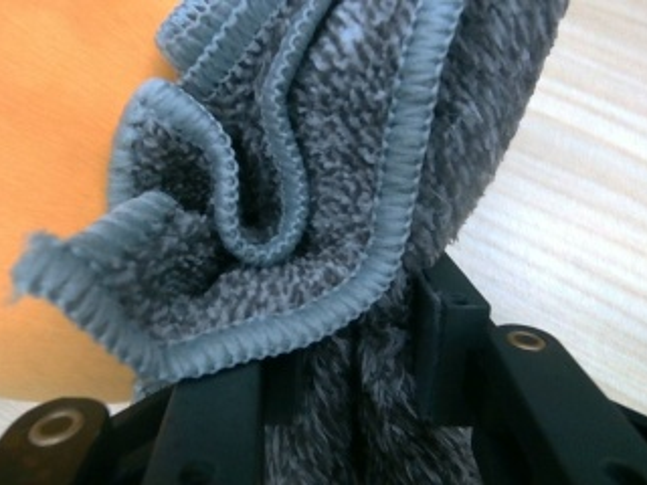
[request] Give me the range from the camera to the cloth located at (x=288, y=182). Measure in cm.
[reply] 7.6 centimetres
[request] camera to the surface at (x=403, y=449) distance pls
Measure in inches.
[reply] 3.2 inches
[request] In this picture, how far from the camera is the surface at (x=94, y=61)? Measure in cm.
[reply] 9.5 centimetres
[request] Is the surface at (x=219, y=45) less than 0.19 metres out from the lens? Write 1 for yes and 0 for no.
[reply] 1
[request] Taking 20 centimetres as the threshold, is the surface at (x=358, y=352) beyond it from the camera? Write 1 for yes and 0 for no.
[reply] 0
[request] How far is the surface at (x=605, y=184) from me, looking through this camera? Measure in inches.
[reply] 6.5 inches
